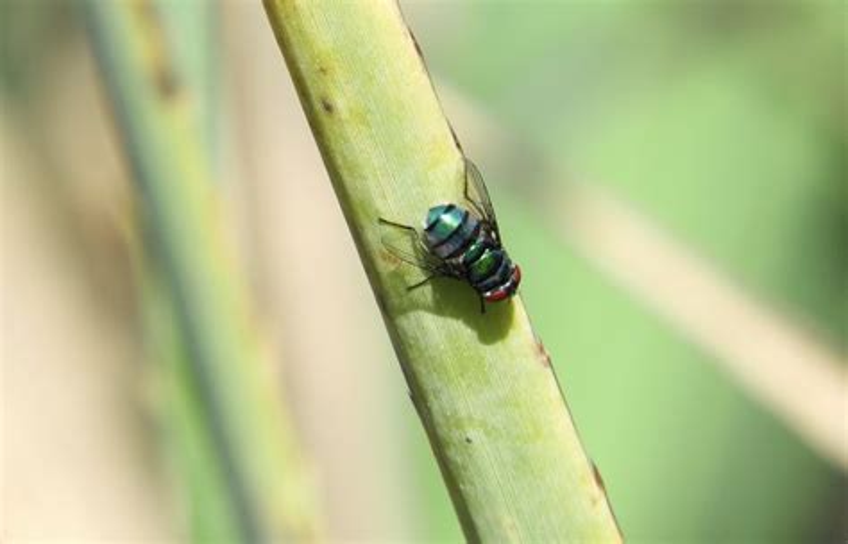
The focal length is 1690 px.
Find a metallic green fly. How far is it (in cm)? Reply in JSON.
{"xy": [462, 244], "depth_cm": 13.7}
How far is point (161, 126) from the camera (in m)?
0.135
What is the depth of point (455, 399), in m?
0.111
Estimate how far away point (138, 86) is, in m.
0.133
